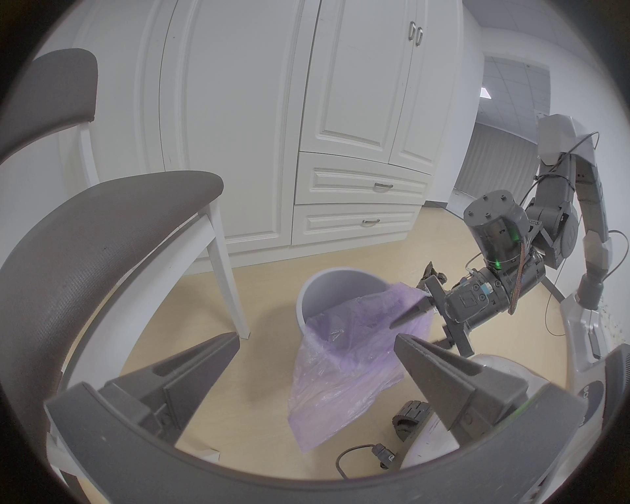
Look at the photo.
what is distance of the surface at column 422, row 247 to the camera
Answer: The depth is 1.018 m.
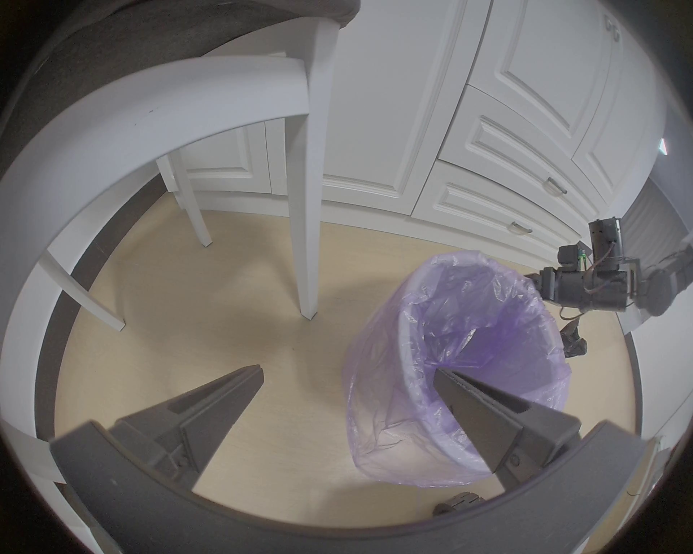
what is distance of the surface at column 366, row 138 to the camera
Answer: The depth is 0.352 m.
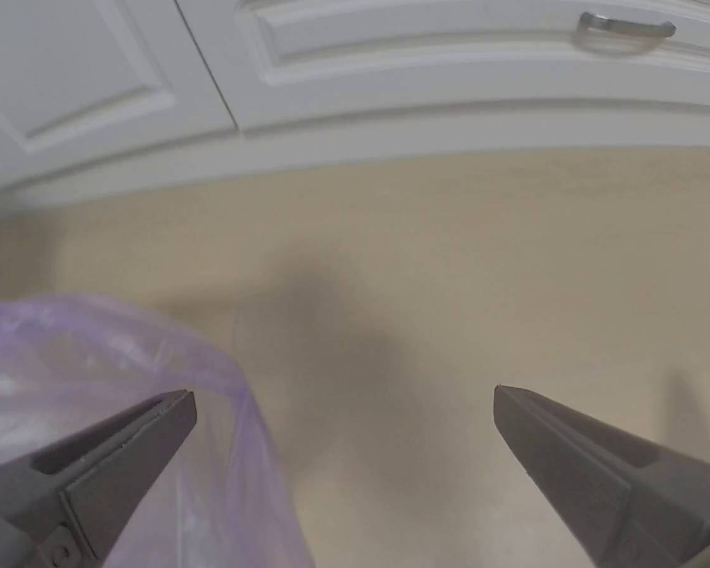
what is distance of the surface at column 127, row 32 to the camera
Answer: The depth is 0.203 m.
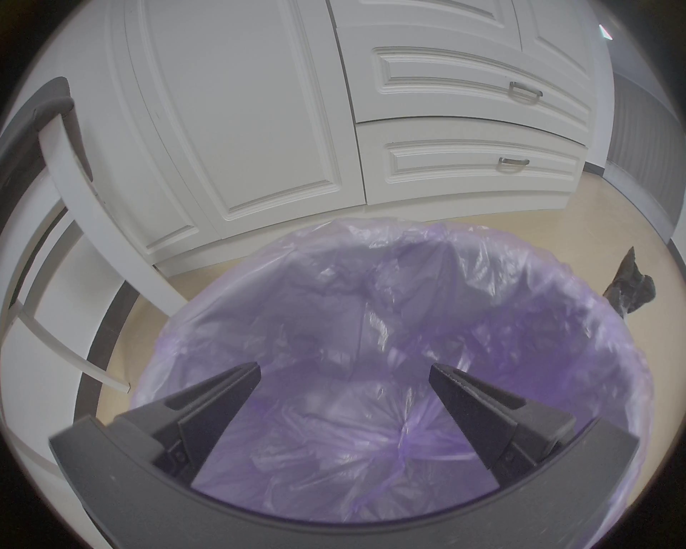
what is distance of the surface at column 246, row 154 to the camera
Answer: The depth is 0.310 m.
